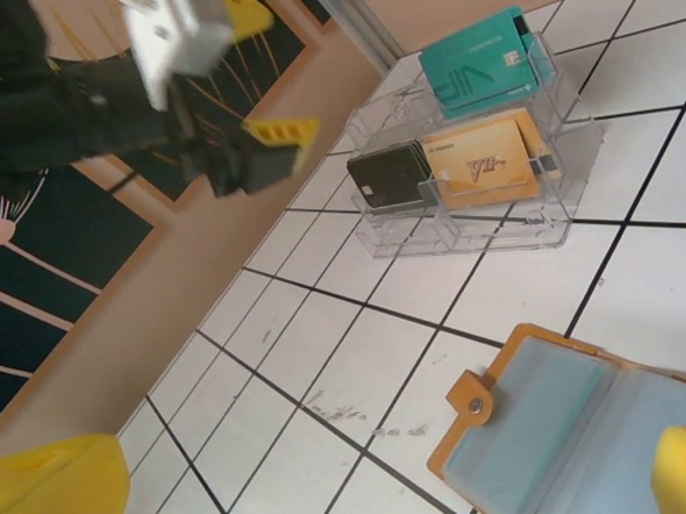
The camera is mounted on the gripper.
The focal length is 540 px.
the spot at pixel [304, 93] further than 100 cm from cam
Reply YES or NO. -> NO.
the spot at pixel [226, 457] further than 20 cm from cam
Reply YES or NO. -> YES.
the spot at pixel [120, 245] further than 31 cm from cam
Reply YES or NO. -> YES.
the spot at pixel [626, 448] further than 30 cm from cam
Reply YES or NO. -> NO.
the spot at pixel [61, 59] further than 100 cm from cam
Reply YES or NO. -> NO.
